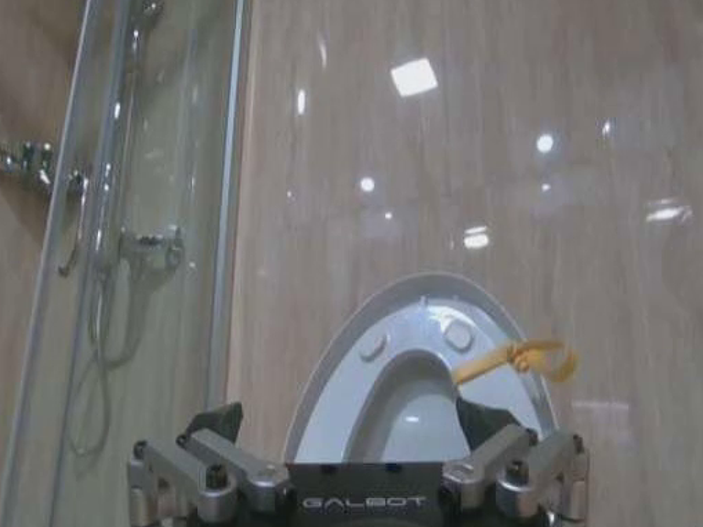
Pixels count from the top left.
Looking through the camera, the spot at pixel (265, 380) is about 1.024 m away.
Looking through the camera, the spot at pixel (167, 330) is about 1.017 m away.
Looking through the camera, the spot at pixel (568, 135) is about 0.866 m away.
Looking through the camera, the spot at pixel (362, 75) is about 1.112 m away.
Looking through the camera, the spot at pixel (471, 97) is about 0.972 m away.
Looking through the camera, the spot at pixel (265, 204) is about 1.161 m away.
